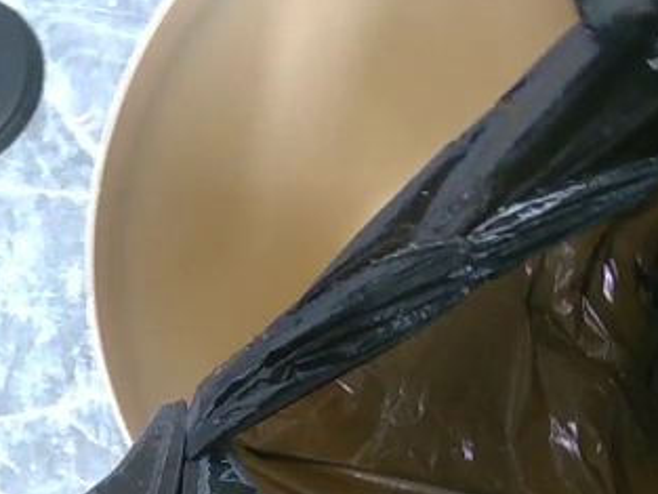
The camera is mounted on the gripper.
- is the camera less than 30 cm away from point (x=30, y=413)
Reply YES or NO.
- NO
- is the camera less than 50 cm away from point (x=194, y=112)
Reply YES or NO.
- YES
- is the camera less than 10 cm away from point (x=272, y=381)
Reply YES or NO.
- NO
